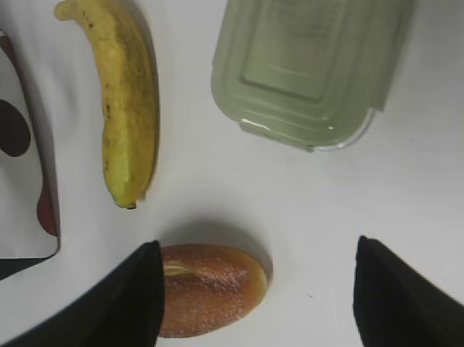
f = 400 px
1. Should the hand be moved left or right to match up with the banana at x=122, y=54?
left
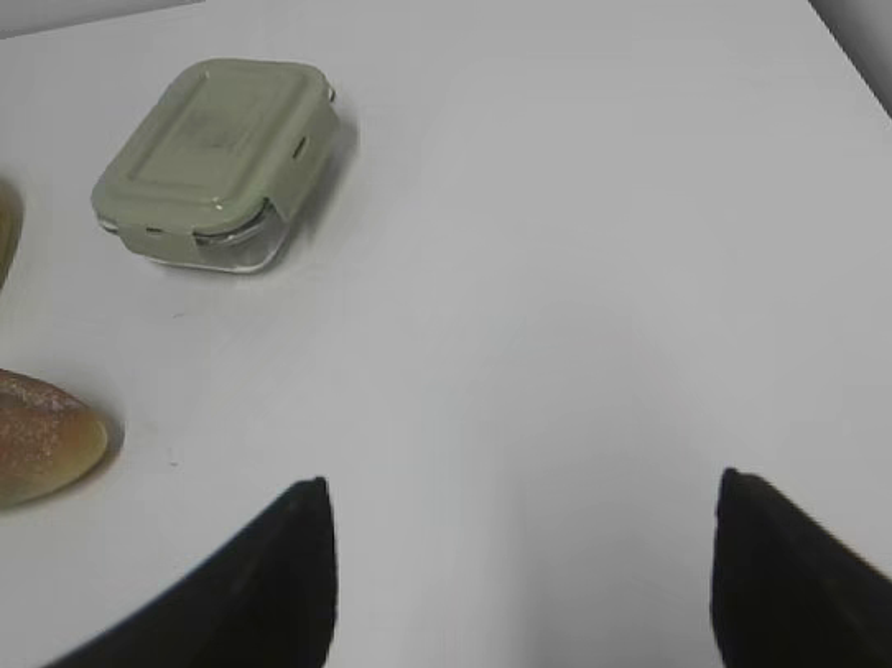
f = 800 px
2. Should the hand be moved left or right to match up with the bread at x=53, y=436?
left
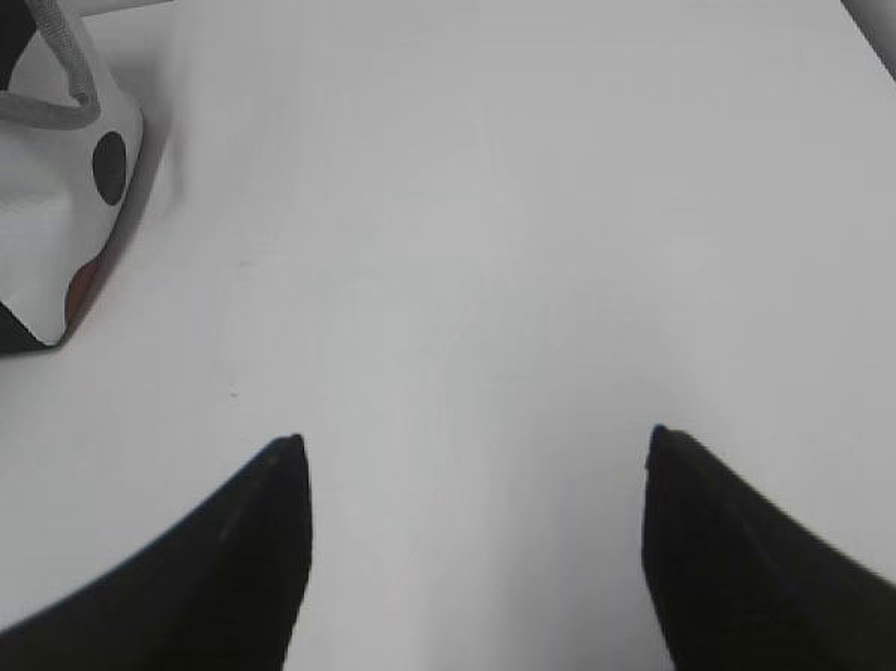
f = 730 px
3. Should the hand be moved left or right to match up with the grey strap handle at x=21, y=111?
left
